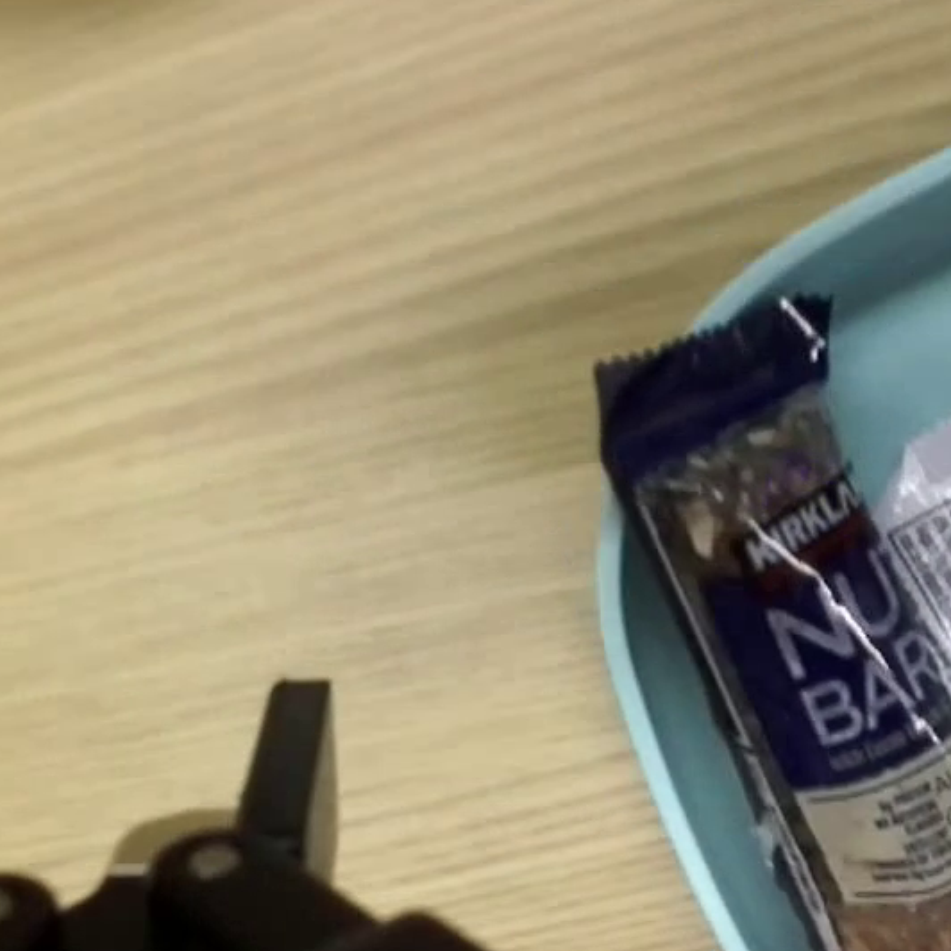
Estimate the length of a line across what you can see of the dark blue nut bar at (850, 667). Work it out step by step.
Physical span ~ 3.6 cm
Edges: (717, 713), (930, 640)
Span in the image = sqrt((930 - 717)**2 + (713 - 640)**2) = 225 px
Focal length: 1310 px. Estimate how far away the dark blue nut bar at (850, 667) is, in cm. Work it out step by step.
Distance = focal length * physical span / span in the image = 1310 * 3.6 / 225 = 21.0 cm
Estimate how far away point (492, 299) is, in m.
0.236
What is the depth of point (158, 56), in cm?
23.5
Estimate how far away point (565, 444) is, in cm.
24.1
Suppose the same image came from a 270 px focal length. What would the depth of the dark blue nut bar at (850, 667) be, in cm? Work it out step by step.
Distance = focal length * physical span / span in the image = 270 * 3.6 / 225 = 4.3 cm
